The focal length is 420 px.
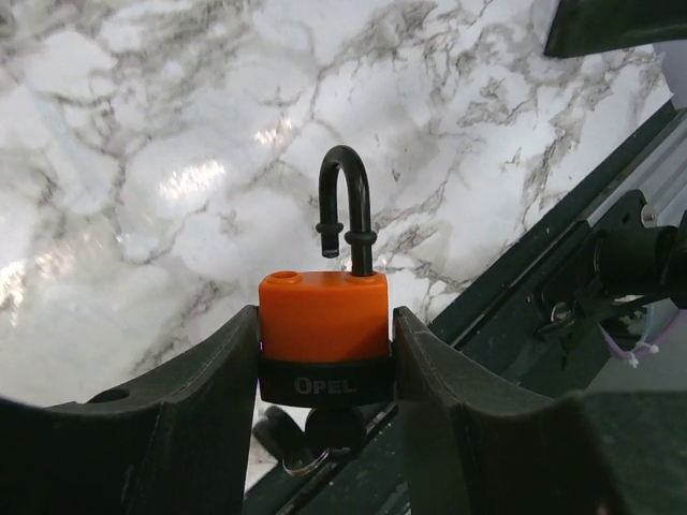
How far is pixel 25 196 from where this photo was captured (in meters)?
0.212

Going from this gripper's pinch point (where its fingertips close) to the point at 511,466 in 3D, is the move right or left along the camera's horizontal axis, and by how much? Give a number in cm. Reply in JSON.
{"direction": "right", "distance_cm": 2.5}

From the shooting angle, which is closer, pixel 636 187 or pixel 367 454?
pixel 367 454

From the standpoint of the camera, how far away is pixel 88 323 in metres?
0.222

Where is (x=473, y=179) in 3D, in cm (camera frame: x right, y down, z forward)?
(10.7, -6.9, 35.2)

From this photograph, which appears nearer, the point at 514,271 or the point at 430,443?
the point at 430,443

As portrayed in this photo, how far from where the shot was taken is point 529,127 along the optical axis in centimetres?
38.7

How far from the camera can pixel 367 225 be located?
0.440 feet

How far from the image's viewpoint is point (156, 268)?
0.782 feet

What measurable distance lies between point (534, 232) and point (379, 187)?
16.8 cm

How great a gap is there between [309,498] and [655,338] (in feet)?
1.341

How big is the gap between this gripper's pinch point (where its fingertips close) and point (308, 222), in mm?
142

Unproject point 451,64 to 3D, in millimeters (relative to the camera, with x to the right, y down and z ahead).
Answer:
(87, -164, 347)

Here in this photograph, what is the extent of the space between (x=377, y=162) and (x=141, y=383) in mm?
255

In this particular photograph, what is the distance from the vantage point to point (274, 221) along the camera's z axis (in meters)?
0.271

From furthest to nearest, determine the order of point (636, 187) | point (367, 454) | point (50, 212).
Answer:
point (636, 187) > point (367, 454) > point (50, 212)

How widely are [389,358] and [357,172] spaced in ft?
0.199

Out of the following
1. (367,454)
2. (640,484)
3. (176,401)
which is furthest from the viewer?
(367,454)

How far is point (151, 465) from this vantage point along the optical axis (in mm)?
60

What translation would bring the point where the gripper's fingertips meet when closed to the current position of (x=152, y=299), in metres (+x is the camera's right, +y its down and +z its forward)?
(-0.103, 0.002, 0.087)

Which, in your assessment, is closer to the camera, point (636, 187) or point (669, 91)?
point (636, 187)

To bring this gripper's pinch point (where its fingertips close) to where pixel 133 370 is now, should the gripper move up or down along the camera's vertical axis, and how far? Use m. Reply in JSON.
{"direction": "down", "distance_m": 0.041}

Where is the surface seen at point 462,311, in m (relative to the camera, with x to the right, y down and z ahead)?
(0.093, 0.040, 0.339)

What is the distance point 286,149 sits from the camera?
27.7 cm

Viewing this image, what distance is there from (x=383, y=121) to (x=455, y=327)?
0.556 feet

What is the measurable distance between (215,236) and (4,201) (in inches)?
4.08

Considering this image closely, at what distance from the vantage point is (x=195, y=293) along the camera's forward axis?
247 millimetres
